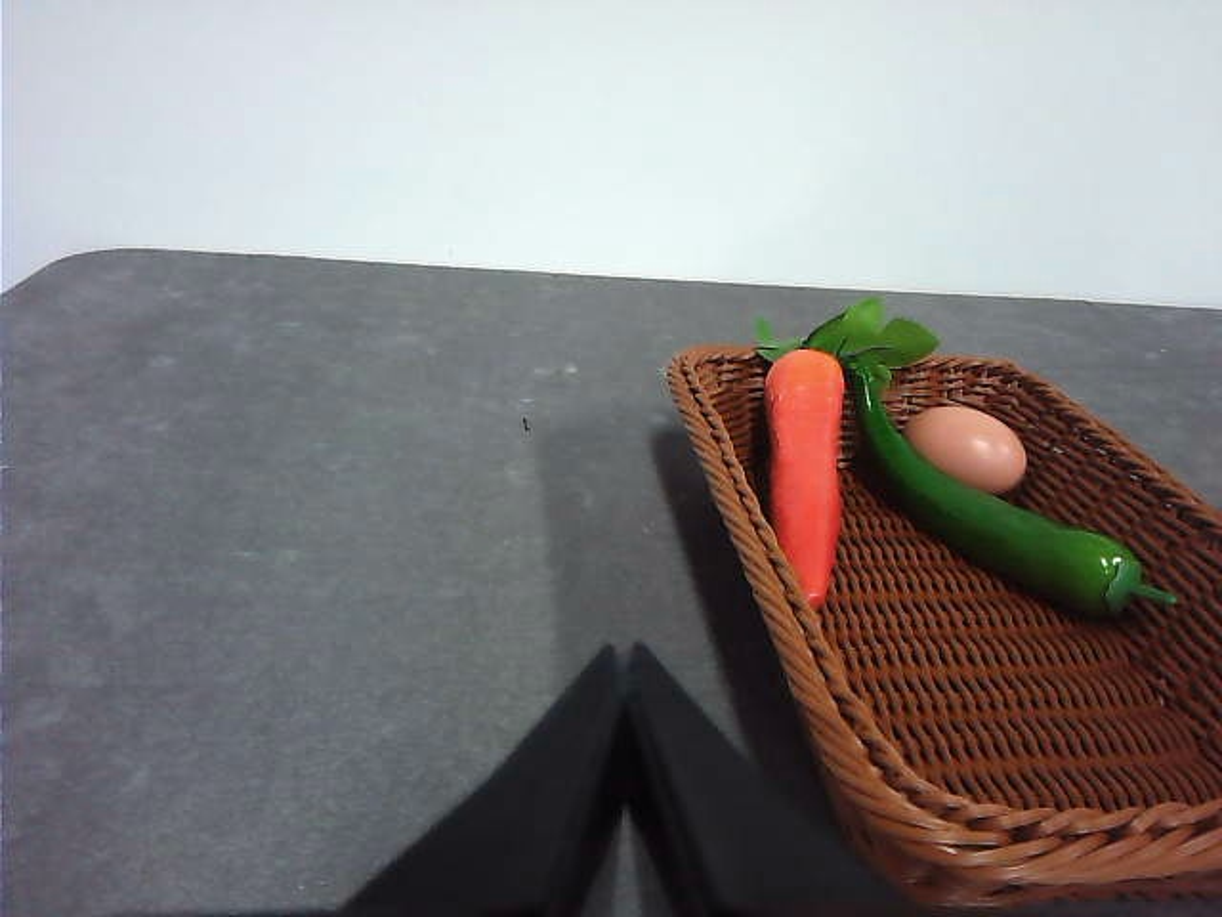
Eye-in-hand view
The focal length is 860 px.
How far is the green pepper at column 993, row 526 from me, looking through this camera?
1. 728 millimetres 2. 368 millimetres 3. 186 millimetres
2. 368 millimetres
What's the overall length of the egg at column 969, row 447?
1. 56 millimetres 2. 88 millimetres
1. 56 millimetres
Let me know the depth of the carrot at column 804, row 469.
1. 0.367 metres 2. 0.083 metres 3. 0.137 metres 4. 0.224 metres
1. 0.367 metres
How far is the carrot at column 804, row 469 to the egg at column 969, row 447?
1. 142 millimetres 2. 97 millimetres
2. 97 millimetres
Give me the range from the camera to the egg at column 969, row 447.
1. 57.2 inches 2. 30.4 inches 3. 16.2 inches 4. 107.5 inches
3. 16.2 inches
